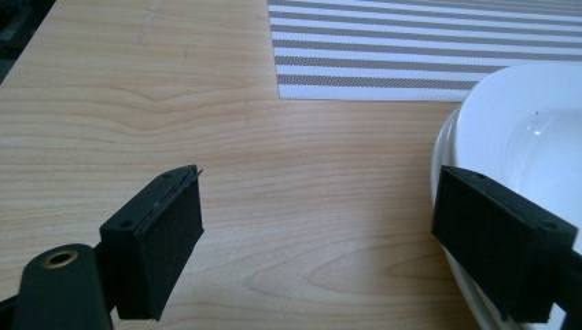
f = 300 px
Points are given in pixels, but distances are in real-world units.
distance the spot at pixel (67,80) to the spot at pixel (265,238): 16.5cm
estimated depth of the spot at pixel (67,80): 19.0cm
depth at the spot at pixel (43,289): 5.3cm
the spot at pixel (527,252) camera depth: 6.5cm
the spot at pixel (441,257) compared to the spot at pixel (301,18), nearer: the spot at pixel (441,257)
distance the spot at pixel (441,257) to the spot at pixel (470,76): 17.6cm
